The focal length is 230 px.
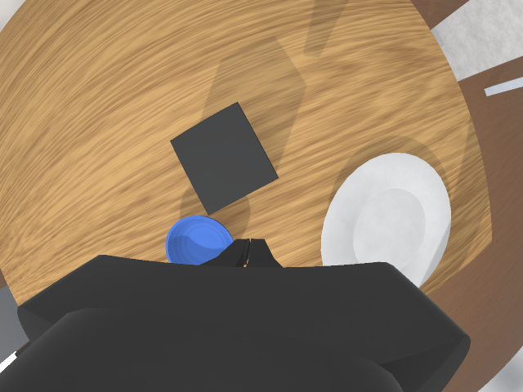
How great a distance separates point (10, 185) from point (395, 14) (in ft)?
2.47

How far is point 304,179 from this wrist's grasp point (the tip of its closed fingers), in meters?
0.13

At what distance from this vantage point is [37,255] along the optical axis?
265 millimetres

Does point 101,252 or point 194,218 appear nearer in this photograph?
point 194,218

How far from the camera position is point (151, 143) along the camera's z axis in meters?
0.24

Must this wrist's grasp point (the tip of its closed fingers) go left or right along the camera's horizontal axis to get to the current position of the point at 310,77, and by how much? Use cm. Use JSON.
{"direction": "right", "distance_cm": 6.5}

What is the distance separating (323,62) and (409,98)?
0.13 m

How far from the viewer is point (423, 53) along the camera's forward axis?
0.23 metres

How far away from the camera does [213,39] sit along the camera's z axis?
0.23 metres

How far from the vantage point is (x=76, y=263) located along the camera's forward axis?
264 millimetres

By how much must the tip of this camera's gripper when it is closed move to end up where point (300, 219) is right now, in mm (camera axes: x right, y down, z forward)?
(51, -3, 112)

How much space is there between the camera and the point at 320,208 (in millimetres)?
252

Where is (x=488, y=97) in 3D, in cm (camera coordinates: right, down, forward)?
(170.2, -73.6, 95.0)

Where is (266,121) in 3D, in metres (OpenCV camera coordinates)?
(0.005, -0.083, 0.241)

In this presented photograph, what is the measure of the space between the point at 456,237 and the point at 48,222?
0.66 meters

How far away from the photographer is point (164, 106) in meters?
0.24

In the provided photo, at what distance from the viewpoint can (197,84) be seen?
236 mm

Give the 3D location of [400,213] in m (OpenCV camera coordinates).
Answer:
(0.176, 0.022, 0.248)

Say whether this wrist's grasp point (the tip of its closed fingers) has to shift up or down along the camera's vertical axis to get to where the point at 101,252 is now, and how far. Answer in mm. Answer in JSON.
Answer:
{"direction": "down", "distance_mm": 52}

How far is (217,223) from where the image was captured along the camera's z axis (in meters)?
0.23

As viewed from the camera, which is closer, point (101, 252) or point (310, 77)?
point (310, 77)

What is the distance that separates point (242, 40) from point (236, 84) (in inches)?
2.45

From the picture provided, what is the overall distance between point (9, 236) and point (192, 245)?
47.0 cm
